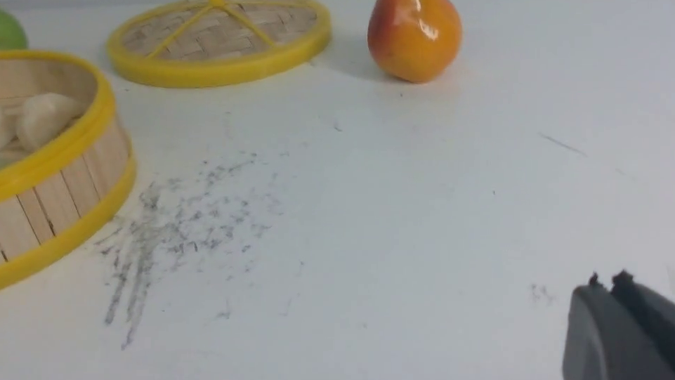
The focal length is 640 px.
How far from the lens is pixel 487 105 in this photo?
495mm

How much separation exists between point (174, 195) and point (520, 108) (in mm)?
265

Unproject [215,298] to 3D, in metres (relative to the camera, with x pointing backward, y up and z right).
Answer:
(-0.344, -0.058, -0.065)

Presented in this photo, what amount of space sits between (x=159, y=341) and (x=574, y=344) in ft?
0.851

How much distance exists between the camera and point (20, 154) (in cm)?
43.1

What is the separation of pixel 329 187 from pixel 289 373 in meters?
0.152

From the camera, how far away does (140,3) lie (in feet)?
2.598

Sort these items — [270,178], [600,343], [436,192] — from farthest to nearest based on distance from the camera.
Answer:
[270,178]
[436,192]
[600,343]

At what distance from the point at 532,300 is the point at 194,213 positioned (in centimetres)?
21.3

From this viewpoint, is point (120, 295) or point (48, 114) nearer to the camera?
point (120, 295)

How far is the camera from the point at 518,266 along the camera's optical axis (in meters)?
0.343

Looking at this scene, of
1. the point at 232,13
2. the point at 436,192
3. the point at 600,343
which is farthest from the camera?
the point at 232,13

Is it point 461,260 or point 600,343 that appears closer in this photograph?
point 600,343

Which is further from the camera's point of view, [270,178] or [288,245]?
[270,178]

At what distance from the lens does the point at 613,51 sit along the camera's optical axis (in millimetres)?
557

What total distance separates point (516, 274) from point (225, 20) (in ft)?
1.264

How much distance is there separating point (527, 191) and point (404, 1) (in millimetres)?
188

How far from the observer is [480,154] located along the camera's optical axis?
437 mm

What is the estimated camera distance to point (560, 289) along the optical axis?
32.6 centimetres

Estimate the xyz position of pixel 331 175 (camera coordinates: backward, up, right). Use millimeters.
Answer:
(-433, 10, -4)

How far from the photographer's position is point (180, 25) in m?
0.598

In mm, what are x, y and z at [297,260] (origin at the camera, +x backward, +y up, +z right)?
(-363, -40, -23)

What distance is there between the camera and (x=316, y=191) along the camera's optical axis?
0.418m
